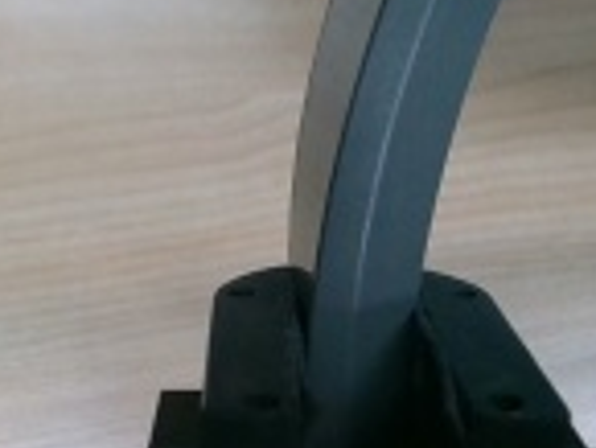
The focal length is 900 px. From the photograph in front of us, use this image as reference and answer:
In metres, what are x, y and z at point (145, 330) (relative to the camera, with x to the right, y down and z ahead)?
(-0.057, 0.040, 0.329)

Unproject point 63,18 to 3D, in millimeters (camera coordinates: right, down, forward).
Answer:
(-85, -73, 323)

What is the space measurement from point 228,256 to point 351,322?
24.8 cm

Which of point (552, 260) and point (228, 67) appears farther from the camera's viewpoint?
point (552, 260)

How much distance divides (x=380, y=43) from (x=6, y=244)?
0.861 feet

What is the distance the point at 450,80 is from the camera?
86 mm

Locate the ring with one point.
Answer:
[367,215]

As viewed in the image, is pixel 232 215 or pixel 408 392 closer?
pixel 408 392

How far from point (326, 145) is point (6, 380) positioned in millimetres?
263

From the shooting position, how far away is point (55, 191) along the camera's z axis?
1.059 ft

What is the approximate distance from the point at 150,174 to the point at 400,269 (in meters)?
0.249

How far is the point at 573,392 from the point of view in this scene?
36.4 cm

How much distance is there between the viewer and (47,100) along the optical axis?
322 mm

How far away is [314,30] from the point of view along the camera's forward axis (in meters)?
0.342

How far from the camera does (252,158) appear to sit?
33.7 cm

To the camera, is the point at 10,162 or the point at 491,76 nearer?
the point at 10,162

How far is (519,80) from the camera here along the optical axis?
358 mm

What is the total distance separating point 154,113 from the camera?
0.330 m
